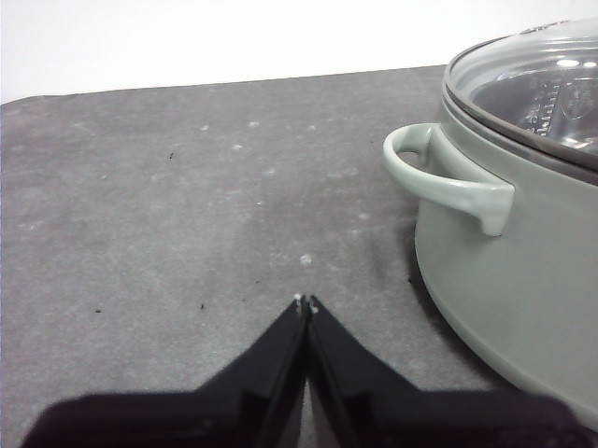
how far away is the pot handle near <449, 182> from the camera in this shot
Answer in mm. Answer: roughly 177 mm
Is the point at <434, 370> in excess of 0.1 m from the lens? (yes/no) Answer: yes
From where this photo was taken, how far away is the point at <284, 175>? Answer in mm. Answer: roughly 454 mm
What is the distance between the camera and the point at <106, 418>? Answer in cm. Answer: roughly 5.3 cm
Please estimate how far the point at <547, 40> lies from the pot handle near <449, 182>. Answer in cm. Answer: roughly 18.0 cm
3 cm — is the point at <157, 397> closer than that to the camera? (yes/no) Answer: no
